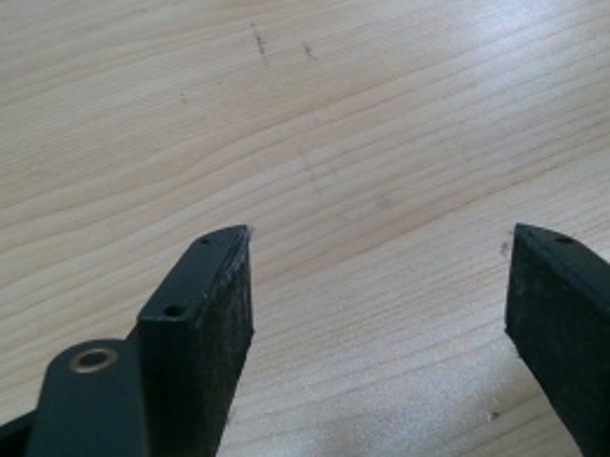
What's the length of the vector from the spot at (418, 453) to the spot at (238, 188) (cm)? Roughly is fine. 12 cm
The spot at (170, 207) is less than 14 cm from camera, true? nope
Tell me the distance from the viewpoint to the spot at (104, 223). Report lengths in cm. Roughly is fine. 21 cm
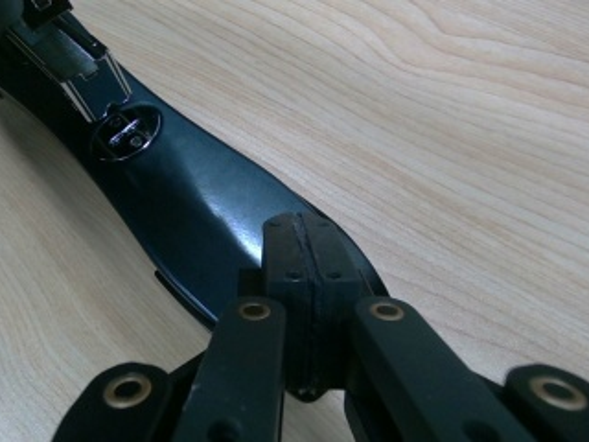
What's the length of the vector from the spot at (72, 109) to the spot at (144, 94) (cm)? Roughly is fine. 3 cm
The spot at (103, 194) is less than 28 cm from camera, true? yep
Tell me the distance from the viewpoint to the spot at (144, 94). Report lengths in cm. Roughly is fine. 15 cm
